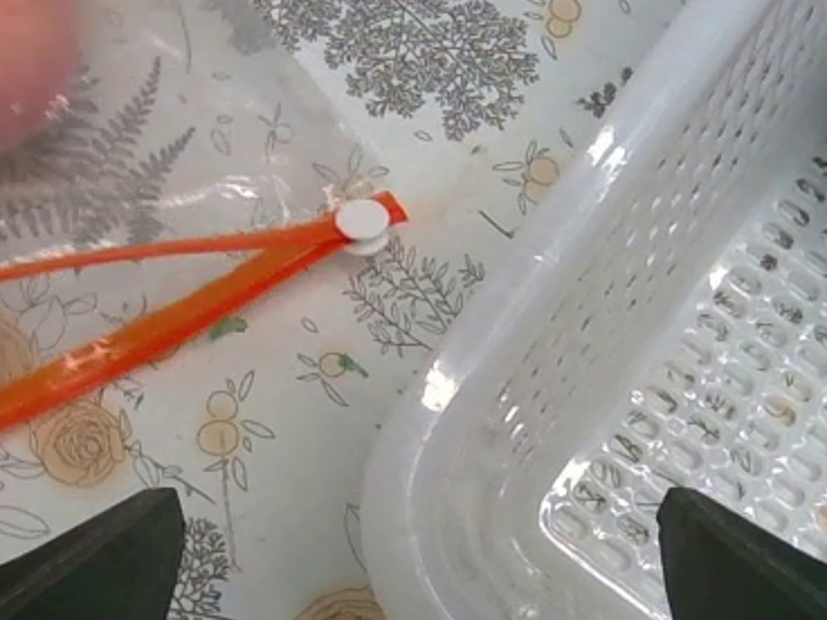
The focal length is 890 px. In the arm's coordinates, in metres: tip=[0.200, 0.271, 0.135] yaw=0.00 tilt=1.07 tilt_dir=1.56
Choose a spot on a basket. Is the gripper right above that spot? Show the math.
Basket: at (718, 311)
Where the gripper would land: (418, 518)
Gap right in the picture ~ 0.094 m
Gap up in the picture ~ 0.071 m
Picture right, in the arm's axes = (cos(yaw), sin(yaw)) = (cos(0.00), sin(0.00)) = (1.000, 0.000)
Picture up, in the arm's axes = (-sin(yaw), cos(yaw)) = (0.000, 1.000)
Move = gap right * picture right + gap up * picture up = 0.094 * (1.000, 0.000) + 0.071 * (0.000, 1.000) = (0.094, 0.071) m
Goal = tip + move = (0.200, 0.271) + (0.094, 0.071) = (0.294, 0.342) m
Distance to move = sqrt(0.094**2 + 0.071**2) = 0.118 m
Lined up (within 0.02 m)? 0.118 >= 0.02, so no
